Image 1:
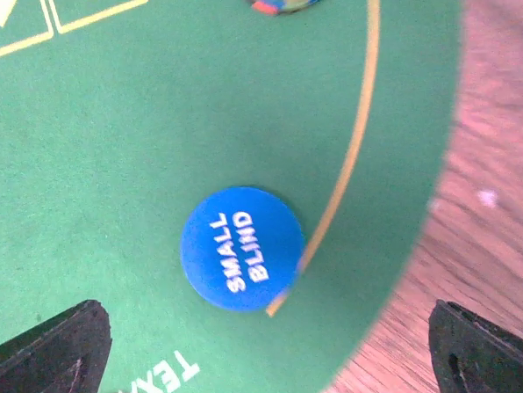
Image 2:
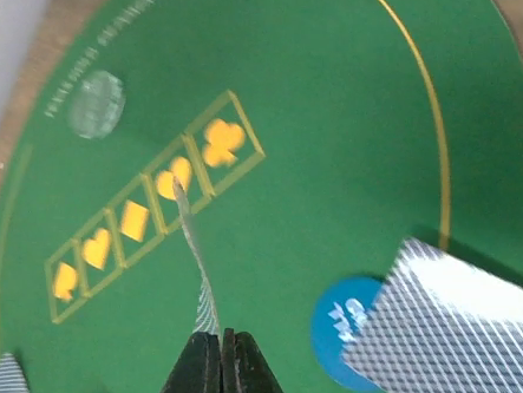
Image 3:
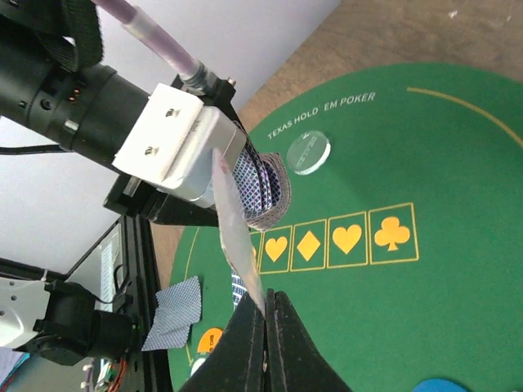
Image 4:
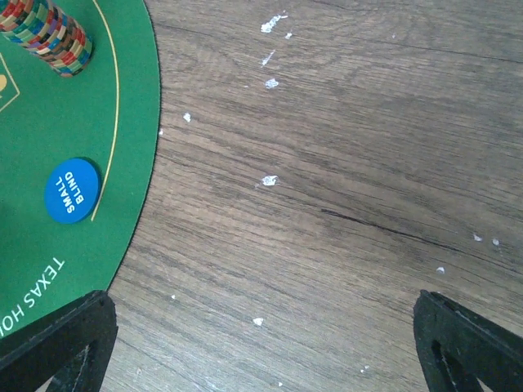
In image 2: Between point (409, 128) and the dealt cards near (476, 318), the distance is 9.0 cm.
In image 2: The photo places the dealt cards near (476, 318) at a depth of 18.2 cm.
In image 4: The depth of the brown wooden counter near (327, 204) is 19.0 cm.
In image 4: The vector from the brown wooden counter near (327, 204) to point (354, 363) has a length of 8.8 cm.
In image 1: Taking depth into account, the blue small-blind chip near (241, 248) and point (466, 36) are 13.1 cm apart.
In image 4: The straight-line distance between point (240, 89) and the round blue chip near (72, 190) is 14.4 cm.
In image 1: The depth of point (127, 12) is 15.2 cm.
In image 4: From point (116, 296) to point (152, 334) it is 3.7 cm.
